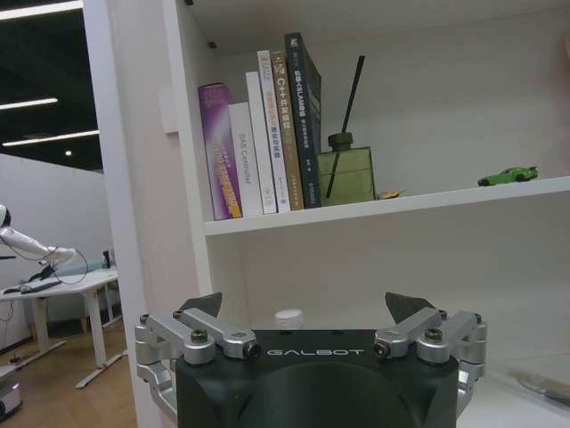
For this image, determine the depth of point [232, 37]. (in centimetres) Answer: Its depth is about 62.9 centimetres.
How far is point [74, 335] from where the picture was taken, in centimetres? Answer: I'd say 392.5 centimetres.
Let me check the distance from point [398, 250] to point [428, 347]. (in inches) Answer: Straight line: 23.2 inches.
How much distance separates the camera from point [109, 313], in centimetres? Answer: Roughly 427.7 centimetres from the viewpoint.
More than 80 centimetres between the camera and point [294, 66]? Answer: no
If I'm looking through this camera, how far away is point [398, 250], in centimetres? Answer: Looks like 69.5 centimetres.
